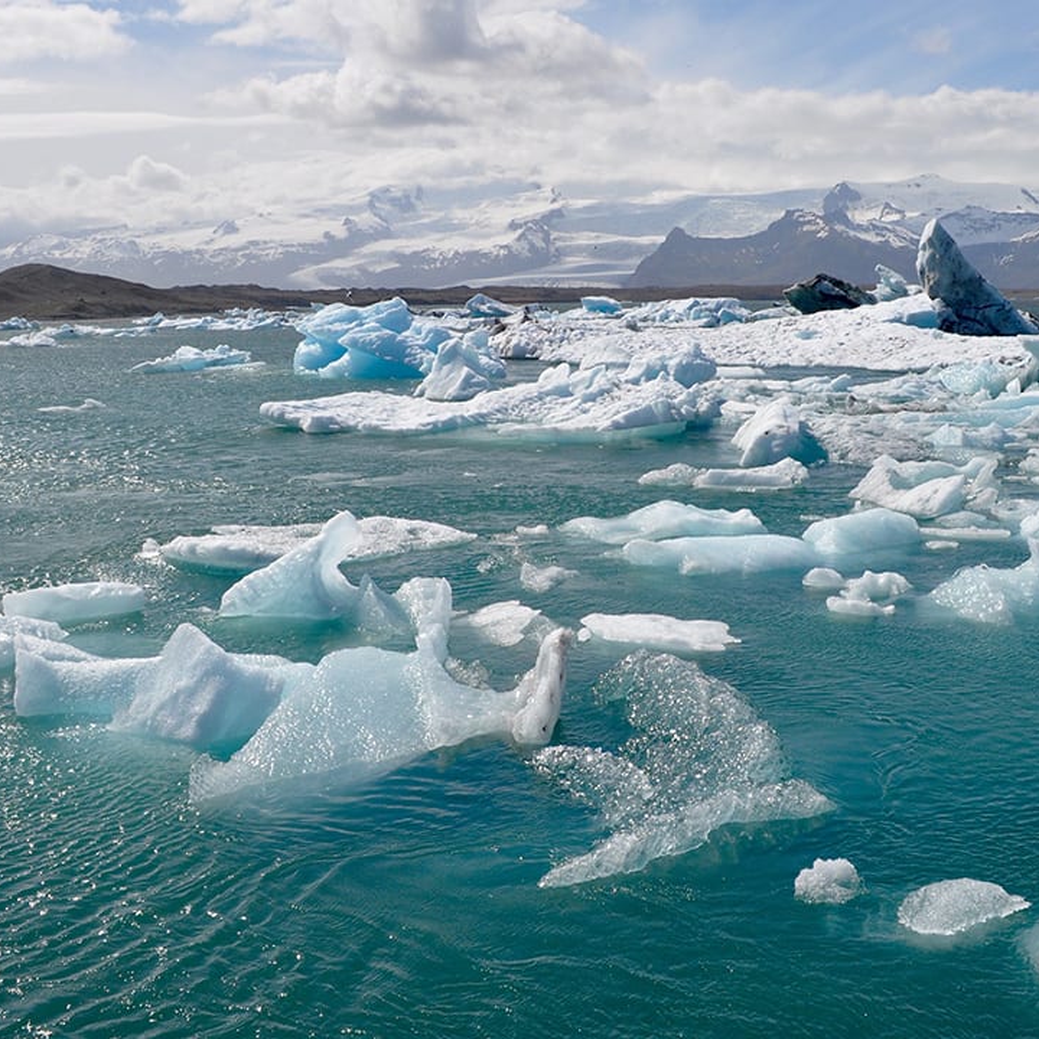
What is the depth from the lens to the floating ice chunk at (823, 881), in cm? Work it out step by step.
Opposite edges: (793, 882), (862, 882)
True size across the line of sight ≈ 25.3 cm
Size in the image = 862 − 793 = 69 px
Focal length ≈ 1160 px
Distance = focal length × true size / size in the image = 1160 × 25.3 / 69 = 425.3 cm
